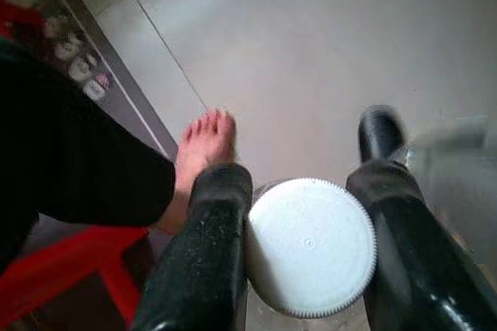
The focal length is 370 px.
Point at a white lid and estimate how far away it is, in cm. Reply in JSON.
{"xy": [310, 244], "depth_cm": 7.3}
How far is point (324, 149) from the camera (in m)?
0.635
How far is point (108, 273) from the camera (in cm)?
64.2
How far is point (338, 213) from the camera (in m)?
0.075
